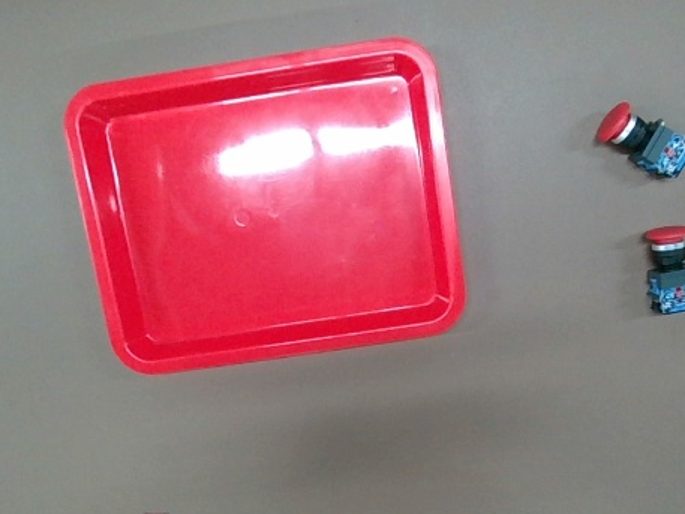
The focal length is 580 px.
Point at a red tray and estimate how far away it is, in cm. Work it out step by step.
Pixel: (267, 197)
Edge pixels: (87, 234), (449, 181)
Apparent size = √((449 − 87)² + (234 − 181)²) = 366 px
True size ≈ 33.0 cm
Depth = focal length × true size / apparent size = 580 × 33.0 / 366 = 52.3 cm
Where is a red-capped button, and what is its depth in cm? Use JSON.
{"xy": [613, 123], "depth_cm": 51.2}
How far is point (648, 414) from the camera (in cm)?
57.7
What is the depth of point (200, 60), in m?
0.528
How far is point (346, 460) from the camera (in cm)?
58.3
